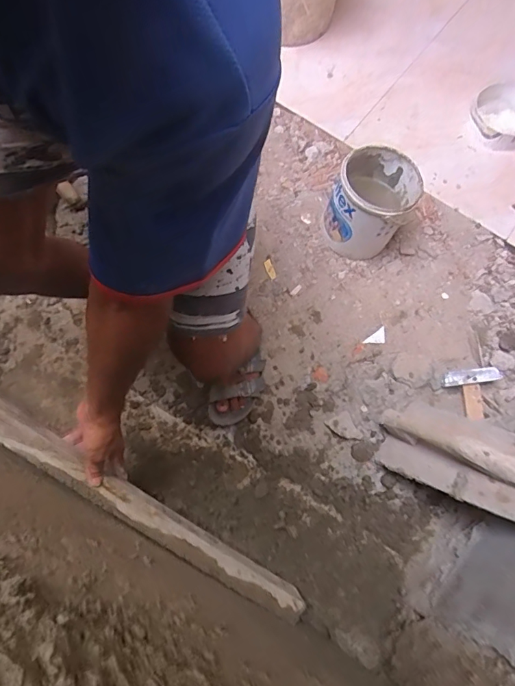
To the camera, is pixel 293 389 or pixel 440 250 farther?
pixel 440 250

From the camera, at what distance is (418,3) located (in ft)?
4.588

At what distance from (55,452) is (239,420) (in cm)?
40.4

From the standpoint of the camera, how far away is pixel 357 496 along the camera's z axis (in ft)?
2.971

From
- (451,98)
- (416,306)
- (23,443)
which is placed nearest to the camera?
(23,443)

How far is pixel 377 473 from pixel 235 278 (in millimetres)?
595

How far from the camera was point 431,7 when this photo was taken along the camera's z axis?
1.368 m

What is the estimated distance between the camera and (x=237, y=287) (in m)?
0.520

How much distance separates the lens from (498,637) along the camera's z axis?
0.552 meters

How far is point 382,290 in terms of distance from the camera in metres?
1.048

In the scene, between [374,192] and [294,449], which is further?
[374,192]

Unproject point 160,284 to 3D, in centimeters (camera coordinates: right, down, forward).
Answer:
(-8.2, -5.0, 37.7)

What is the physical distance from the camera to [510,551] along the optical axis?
634mm

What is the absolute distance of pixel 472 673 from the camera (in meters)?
0.547

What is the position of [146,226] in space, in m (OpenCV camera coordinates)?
(-0.082, -0.086, 0.325)

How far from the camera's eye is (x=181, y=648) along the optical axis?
35.3 cm

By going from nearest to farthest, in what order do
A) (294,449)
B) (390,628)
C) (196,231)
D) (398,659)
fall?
1. (196,231)
2. (398,659)
3. (390,628)
4. (294,449)

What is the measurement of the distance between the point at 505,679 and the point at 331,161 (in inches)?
42.10

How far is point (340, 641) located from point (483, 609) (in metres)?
0.259

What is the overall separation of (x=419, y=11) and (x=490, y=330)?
105.2cm

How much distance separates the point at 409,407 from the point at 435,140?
2.336ft

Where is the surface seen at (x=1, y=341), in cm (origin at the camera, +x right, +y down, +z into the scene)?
(-56.1, -0.2, 97.3)
